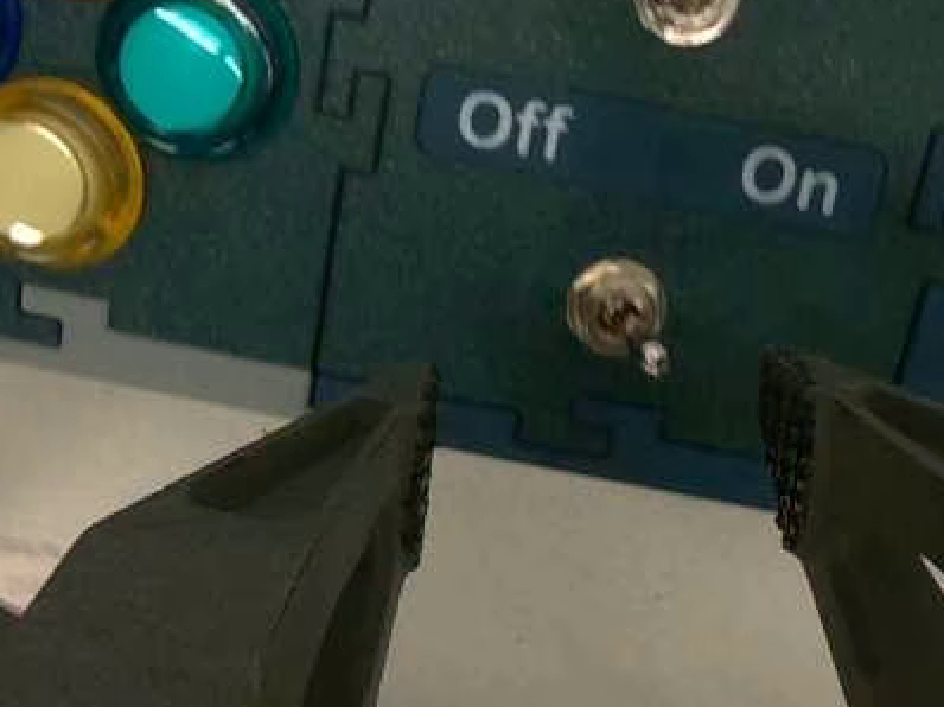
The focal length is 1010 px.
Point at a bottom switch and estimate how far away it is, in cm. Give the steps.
Location: (617, 314)
Endpoints: (616, 257), (616, 359)
Span in the image = 359 - 257 = 102 px
True span ≈ 1.8 cm
Depth = focal length * true span / span in the image = 1010 * 1.8 / 102 = 17.8 cm
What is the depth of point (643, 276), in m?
0.168
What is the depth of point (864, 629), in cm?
11.1
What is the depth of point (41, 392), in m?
0.271
